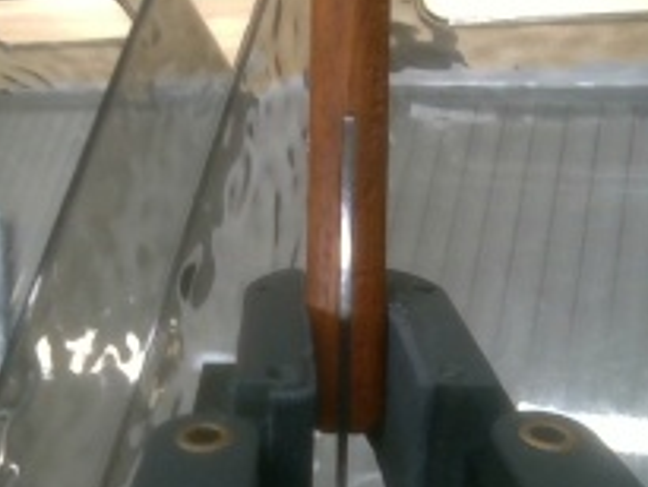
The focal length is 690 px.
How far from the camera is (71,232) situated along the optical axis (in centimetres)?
19.0

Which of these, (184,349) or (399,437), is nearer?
(399,437)

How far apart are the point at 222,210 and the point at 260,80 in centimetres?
4.5

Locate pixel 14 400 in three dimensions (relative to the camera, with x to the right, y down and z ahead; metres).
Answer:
(-0.081, 0.041, 0.173)

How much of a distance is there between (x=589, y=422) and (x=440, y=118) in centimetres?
11.7

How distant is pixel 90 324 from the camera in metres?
0.200

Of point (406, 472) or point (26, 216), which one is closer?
point (406, 472)

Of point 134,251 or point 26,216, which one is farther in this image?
point 26,216

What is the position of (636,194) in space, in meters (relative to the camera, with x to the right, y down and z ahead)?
(0.099, -0.015, 0.226)

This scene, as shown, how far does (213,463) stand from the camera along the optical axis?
6.4 cm

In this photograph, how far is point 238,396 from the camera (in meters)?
0.073

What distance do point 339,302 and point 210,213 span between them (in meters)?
0.102

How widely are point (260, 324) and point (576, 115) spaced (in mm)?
190

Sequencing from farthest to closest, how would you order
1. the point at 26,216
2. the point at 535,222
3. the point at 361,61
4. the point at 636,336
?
the point at 26,216 > the point at 535,222 > the point at 636,336 > the point at 361,61

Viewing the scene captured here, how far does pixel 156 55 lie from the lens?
223mm

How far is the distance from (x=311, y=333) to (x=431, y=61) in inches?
7.46

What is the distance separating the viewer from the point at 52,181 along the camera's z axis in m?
0.300

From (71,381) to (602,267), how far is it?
16.4 centimetres

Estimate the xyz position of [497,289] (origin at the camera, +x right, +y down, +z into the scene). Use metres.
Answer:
(0.055, 0.015, 0.225)

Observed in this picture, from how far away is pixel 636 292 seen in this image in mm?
213

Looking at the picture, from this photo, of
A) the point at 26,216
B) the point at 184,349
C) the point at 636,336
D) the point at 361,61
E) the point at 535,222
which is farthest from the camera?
the point at 26,216

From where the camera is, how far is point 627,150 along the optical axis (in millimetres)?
233

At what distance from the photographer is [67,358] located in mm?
192
